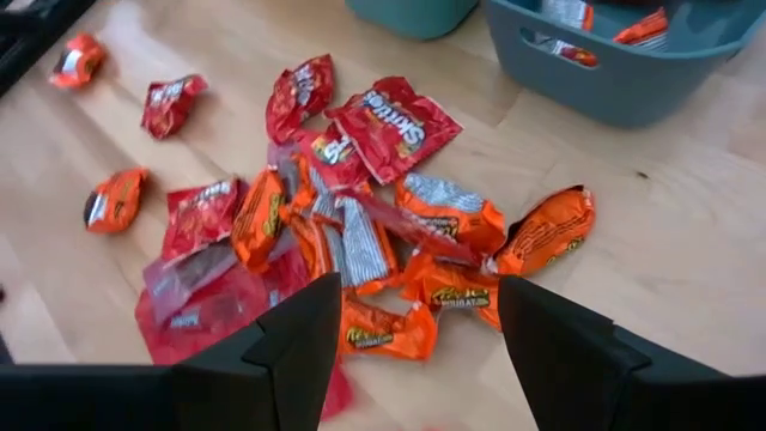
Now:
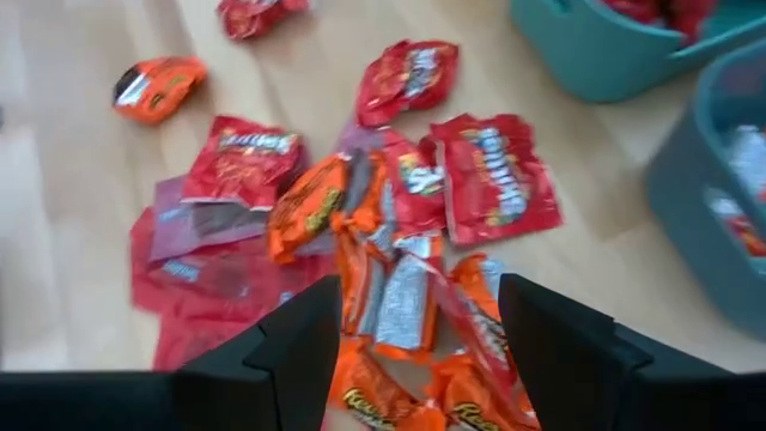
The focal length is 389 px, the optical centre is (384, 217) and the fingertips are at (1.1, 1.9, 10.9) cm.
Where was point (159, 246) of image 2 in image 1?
[161, 312]
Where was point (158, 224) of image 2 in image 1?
[155, 298]
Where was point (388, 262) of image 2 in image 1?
[337, 223]
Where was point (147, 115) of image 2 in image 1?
[116, 223]
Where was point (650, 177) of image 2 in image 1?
[499, 59]
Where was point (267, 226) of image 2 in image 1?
[232, 244]
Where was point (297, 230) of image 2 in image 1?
[258, 238]
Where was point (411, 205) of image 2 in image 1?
[336, 173]
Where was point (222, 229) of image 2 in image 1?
[204, 274]
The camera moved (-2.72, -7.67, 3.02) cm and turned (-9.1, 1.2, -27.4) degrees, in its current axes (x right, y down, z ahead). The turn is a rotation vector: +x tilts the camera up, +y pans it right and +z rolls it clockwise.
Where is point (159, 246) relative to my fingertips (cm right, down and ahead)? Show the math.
Match in image 1: (161, 312)
Lens distortion: small
Corrected for the turn = (161, 312) rotated by (9.1, -1.2, 27.4) degrees = (147, 137)
Disparity in y = 137 - 246 = -109 px
Pixels from centre = 137 - 217 = -80 px
Depth = (focal length * move down - pixels from centre * move ahead) / disparity = (389 * (-7.67) - (-80) * 3.02) / (-109) = (-2983.63 - (-241.6)) / (-109) = -2742.03 / (-109) = 25.2 cm
Right of the camera = (x - centre x) * depth / focal length = (159 - 384) * 25.2 / 389 = -14.6 cm
Down from the camera = (y - centre y) * depth / focal length = (246 - 217) * 25.2 / 389 = 1.9 cm
Offset = (right, down, depth) - fingertips = (-14.6, 1.9, 25.2) - (1.1, 1.9, 10.9) = (-15.7, 0.0, 14.3) cm
Between the fingers? no
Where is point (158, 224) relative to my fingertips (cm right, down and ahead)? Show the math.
Match in image 1: (155, 298)
Lens distortion: small
Corrected for the turn = (155, 298) rotated by (9.1, -1.2, 27.4) degrees = (146, 121)
Disparity in y = 121 - 224 = -103 px
Pixels from centre = 121 - 217 = -96 px
Depth = (focal length * move down - pixels from centre * move ahead) / disparity = (389 * (-7.67) - (-96) * 3.02) / (-103) = (-2983.63 - (-289.92)) / (-103) = -2693.71 / (-103) = 26.2 cm
Right of the camera = (x - centre x) * depth / focal length = (158 - 384) * 26.2 / 389 = -15.2 cm
Down from the camera = (y - centre y) * depth / focal length = (224 - 217) * 26.2 / 389 = 0.5 cm
Offset = (right, down, depth) - fingertips = (-15.2, 0.5, 26.2) - (1.1, 1.9, 10.9) = (-16.3, -1.4, 15.3) cm
Between the fingers? no
